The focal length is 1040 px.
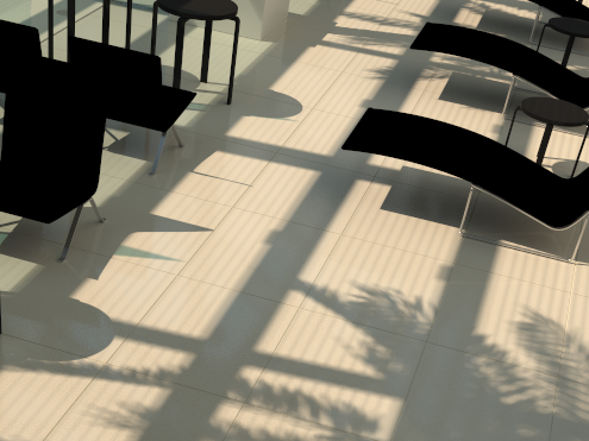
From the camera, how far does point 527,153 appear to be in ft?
31.2

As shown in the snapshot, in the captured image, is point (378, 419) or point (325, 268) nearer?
point (378, 419)

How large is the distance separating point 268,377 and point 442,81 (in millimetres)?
5753

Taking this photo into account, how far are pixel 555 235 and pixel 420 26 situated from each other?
4.98 metres

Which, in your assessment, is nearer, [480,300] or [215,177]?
[480,300]

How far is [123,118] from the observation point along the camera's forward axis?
8.07m

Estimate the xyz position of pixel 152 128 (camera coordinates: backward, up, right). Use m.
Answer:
(-8.06, 0.66, -1.06)

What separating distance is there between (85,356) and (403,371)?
1.86 metres

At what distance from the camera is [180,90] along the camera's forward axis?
867cm

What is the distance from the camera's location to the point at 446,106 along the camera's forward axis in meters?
10.3

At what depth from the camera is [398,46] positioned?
1174 cm

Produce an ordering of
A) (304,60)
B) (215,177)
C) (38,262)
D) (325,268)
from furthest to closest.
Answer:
(304,60) > (215,177) > (325,268) > (38,262)

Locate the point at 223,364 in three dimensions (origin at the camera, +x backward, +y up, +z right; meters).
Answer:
(-5.91, -0.81, -0.41)

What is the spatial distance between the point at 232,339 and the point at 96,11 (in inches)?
242

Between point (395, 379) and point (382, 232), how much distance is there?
190 centimetres

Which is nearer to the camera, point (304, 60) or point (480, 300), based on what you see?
point (480, 300)

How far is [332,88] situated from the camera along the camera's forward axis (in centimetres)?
1031

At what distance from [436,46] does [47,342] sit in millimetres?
5629

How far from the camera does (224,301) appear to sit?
21.5ft

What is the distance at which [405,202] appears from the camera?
825cm

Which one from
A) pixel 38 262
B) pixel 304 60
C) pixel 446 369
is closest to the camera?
pixel 446 369

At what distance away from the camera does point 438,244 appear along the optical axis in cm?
769

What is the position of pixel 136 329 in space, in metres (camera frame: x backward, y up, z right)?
(-6.10, -0.63, -0.93)
